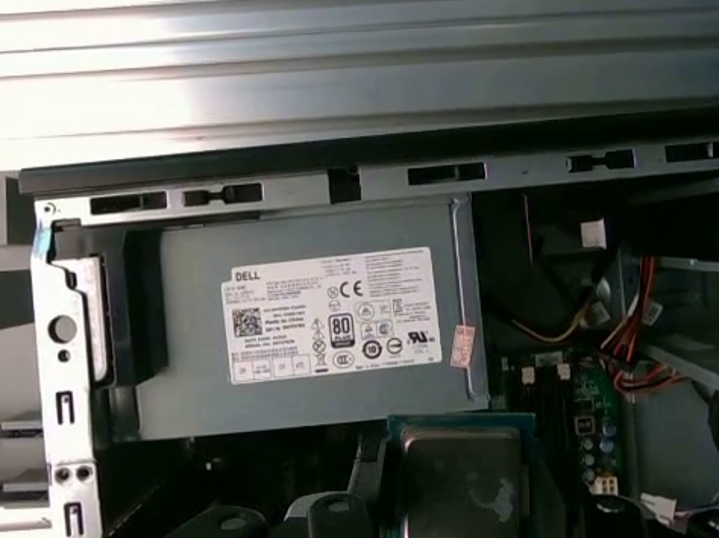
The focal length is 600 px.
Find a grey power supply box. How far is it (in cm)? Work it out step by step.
Location: (311, 317)
Opposite edges: (167, 330), (477, 302)
Size in pixels = √((477 - 167)² + (330 - 302)²) = 311 px
True size ≈ 11.4 cm
Distance from the camera = focal length · true size / size in pixels = 600 · 11.4 / 311 = 22.0 cm
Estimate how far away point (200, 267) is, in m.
0.22
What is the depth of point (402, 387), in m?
0.22
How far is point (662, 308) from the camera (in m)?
0.37
